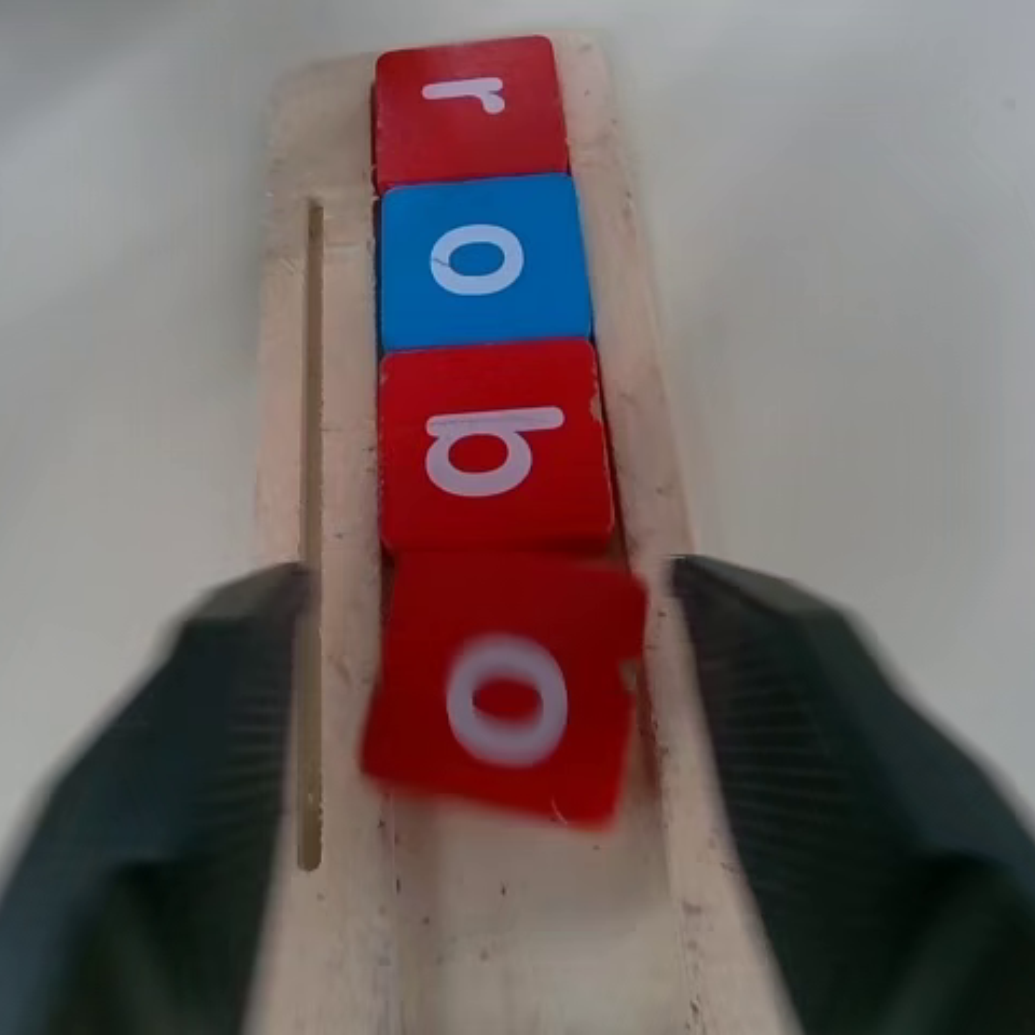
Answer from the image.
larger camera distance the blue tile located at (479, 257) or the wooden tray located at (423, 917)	the blue tile
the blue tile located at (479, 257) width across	3 centimetres
